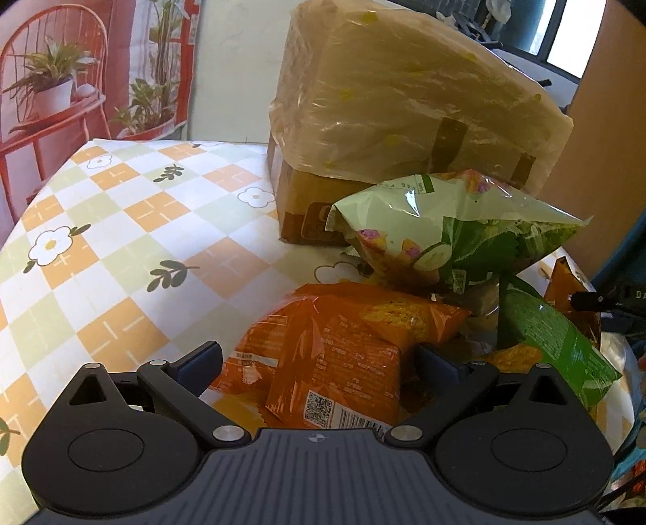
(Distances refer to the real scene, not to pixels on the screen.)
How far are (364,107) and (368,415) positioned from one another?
18.7 centimetres

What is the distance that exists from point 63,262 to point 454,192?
0.312m

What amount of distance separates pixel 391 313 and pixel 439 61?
176 millimetres

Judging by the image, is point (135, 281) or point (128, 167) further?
point (128, 167)

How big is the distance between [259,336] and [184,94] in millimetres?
1317

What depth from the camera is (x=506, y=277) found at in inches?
5.90

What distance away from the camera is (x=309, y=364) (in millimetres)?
121

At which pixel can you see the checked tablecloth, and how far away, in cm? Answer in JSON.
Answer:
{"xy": [121, 250], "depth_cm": 22.7}

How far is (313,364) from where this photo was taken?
0.120 meters

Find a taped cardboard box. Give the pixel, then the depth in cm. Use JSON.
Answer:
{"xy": [404, 117], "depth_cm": 19.2}

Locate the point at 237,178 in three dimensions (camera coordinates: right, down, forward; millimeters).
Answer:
(-100, -117, 343)

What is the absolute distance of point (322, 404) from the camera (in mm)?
114

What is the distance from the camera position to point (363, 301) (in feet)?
0.448

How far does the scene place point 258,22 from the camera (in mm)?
1024

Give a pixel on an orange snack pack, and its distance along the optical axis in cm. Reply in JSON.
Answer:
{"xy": [343, 355], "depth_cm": 11.9}

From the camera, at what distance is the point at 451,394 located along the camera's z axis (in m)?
0.074

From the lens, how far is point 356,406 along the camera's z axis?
0.112 metres

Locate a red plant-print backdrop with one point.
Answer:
(82, 77)

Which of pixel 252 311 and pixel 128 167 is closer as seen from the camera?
pixel 252 311

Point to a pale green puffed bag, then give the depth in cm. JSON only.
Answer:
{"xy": [452, 230], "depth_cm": 14.5}

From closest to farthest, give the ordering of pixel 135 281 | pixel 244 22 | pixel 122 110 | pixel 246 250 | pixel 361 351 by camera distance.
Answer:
pixel 361 351, pixel 135 281, pixel 246 250, pixel 122 110, pixel 244 22

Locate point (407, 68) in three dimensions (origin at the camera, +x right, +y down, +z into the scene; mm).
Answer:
(59, -140, 162)

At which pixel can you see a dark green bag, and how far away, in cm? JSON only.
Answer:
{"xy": [553, 343], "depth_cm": 10.6}
